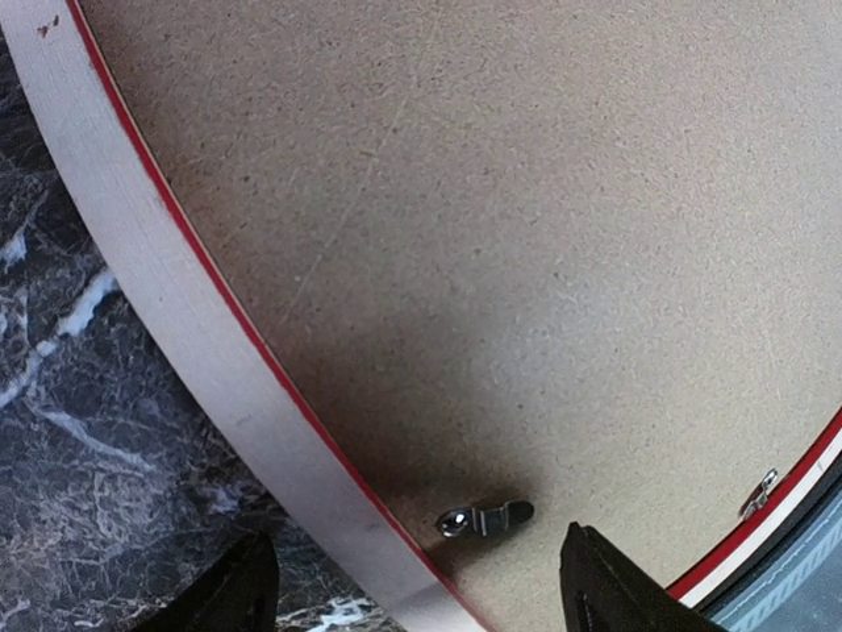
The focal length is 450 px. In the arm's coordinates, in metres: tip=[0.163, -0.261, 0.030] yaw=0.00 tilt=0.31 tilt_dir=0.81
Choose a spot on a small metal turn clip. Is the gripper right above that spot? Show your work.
Small metal turn clip: at (487, 523)
Spot straight below the gripper: (418, 553)
Gap right in the picture ~ 0.019 m
Gap up in the picture ~ 0.000 m
Picture right, in the arm's axes = (cos(yaw), sin(yaw)) = (cos(0.00), sin(0.00)) = (1.000, 0.000)
Picture up, in the arm's axes = (-sin(yaw), cos(yaw)) = (0.000, 1.000)
Move = gap right * picture right + gap up * picture up = 0.019 * (1.000, 0.000) + 0.000 * (0.000, 1.000) = (0.019, 0.000) m
New position = tip + move = (0.163, -0.261) + (0.019, 0.000) = (0.182, -0.261) m
Length of the move = sqrt(0.019**2 + 0.000**2) = 0.019 m
Lined up (within 0.02 m)? 0.019 < 0.02, so yes
